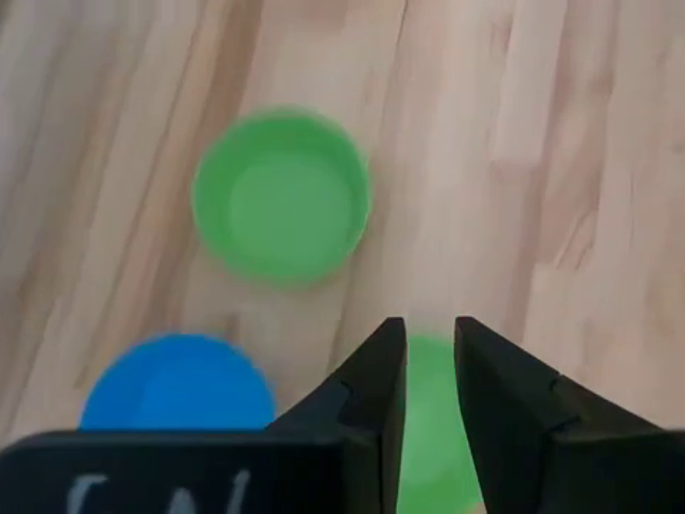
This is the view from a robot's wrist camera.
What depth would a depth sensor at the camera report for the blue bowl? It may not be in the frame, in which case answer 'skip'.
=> 334 mm
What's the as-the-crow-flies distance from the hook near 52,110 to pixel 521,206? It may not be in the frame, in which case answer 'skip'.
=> skip
